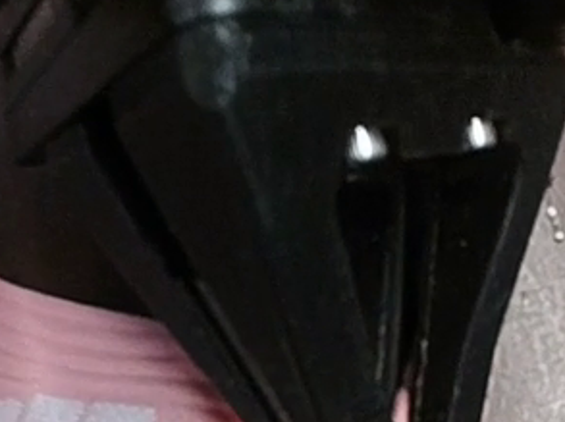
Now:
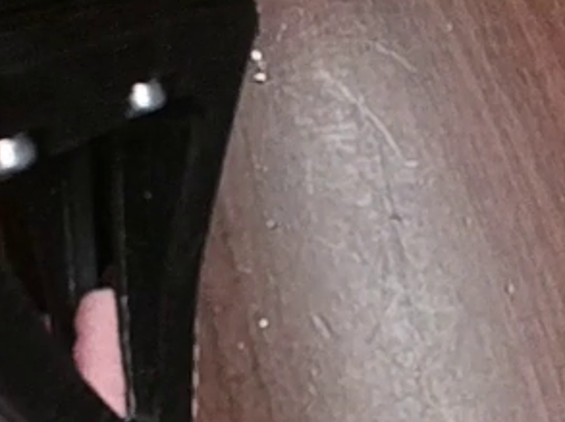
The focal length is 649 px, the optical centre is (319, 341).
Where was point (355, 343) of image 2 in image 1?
out of view
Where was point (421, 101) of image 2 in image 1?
out of view
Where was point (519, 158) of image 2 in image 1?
out of view
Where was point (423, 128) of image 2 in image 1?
out of view
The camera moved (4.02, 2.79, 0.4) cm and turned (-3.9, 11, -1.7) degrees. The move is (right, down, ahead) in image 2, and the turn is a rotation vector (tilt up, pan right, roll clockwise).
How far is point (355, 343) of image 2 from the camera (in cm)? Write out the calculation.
In image 1: out of view, so can't triangulate
Depth ≈ 13.4 cm
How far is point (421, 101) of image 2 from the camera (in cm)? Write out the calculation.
In image 1: out of view, so can't triangulate
Depth ≈ 14.5 cm
